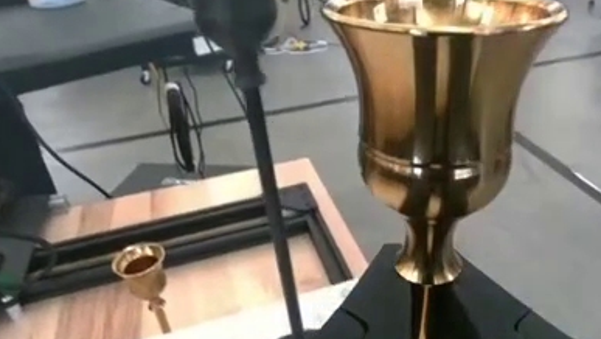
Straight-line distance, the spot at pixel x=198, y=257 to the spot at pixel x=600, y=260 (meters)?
1.52
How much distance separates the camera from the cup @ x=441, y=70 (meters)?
0.07
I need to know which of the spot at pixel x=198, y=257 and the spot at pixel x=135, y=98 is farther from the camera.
spot at pixel x=135, y=98
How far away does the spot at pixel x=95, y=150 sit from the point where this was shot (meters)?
2.72
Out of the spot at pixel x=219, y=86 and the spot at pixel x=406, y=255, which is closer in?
spot at pixel x=406, y=255
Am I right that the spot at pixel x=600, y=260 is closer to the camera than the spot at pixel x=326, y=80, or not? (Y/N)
Y.
